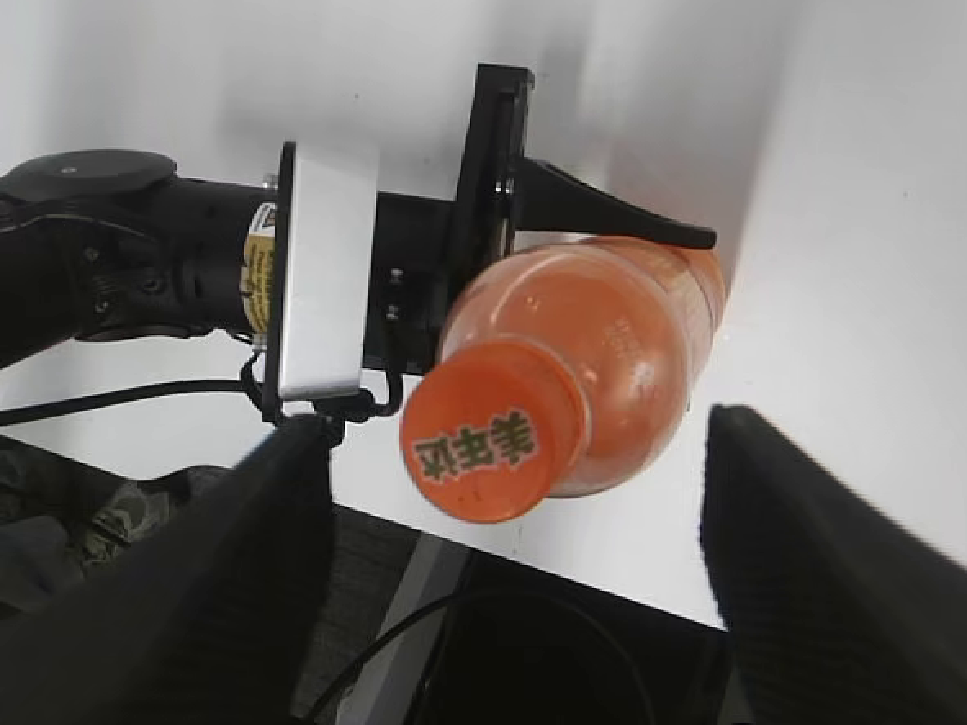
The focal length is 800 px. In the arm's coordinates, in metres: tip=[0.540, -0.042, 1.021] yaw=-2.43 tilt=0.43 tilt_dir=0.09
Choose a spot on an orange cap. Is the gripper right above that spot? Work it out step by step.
Orange cap: at (496, 423)
Where the gripper would land: (543, 443)
Offset right in the image: about -0.008 m
Offset up in the image: about 0.003 m
Image right, in the arm's axes = (cos(yaw), sin(yaw)) = (cos(-2.43), sin(-2.43)) = (-0.757, -0.653)
Image up, in the arm's axes = (-sin(yaw), cos(yaw)) = (0.653, -0.757)
Move = offset right * image right + offset up * image up = -0.008 * (-0.757, -0.653) + 0.003 * (0.653, -0.757) = (0.008, 0.003) m
Goal = tip + move = (0.540, -0.042) + (0.008, 0.003) = (0.548, -0.039) m
Length of the move = sqrt(0.008^2 + 0.003^2) = 0.009 m
Lined up (within 0.02 m)? 0.009 < 0.02, so yes
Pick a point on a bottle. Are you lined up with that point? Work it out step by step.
Bottle: at (576, 347)
Where the gripper would land: (543, 443)
Offset right in the image: about -0.002 m
Offset up in the image: about 0.010 m
Image right, in the arm's axes = (cos(yaw), sin(yaw)) = (cos(-2.43), sin(-2.43)) = (-0.757, -0.653)
Image up, in the arm's axes = (-sin(yaw), cos(yaw)) = (0.653, -0.757)
Move = offset right * image right + offset up * image up = -0.002 * (-0.757, -0.653) + 0.010 * (0.653, -0.757) = (0.008, -0.006) m
Goal = tip + move = (0.540, -0.042) + (0.008, -0.006) = (0.548, -0.048) m
Length of the move = sqrt(0.008^2 + (-0.006)^2) = 0.010 m
Lined up (within 0.02 m)? 0.010 < 0.02, so yes
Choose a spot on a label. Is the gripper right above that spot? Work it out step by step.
Label: at (259, 246)
Where the gripper would land: (543, 443)
Offset right in the image: about -0.141 m
Offset up in the image: about 0.014 m
Image right, in the arm's axes = (cos(yaw), sin(yaw)) = (cos(-2.43), sin(-2.43)) = (-0.757, -0.653)
Image up, in the arm's axes = (-sin(yaw), cos(yaw)) = (0.653, -0.757)
Move = offset right * image right + offset up * image up = -0.141 * (-0.757, -0.653) + 0.014 * (0.653, -0.757) = (0.116, 0.081) m
Goal = tip + move = (0.540, -0.042) + (0.116, 0.081) = (0.656, 0.039) m
Length of the move = sqrt(0.116^2 + 0.081^2) = 0.141 m
Lined up (within 0.02 m)? 0.141 >= 0.02, so no
